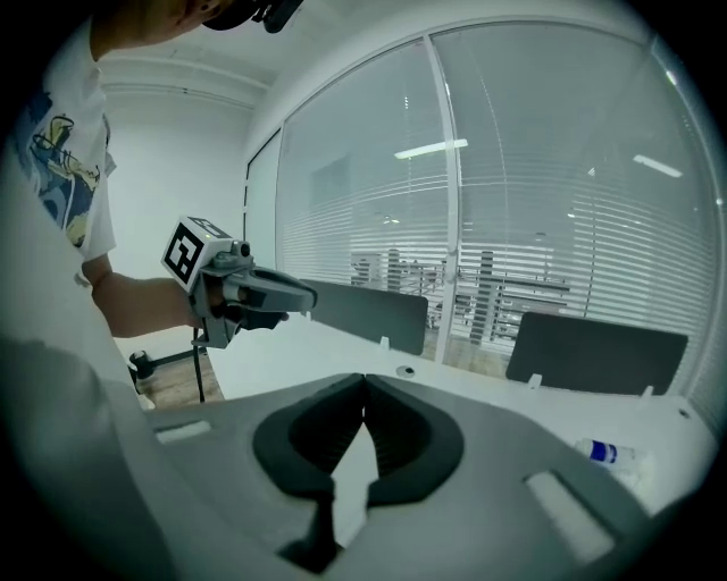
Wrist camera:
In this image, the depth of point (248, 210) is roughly 1597 mm.
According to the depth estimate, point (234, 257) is 176 mm from the camera.
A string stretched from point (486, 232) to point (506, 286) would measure 183 mm.
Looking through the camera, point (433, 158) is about 515 mm away.
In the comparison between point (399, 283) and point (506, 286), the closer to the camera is point (506, 286).
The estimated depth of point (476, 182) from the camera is 456 mm.
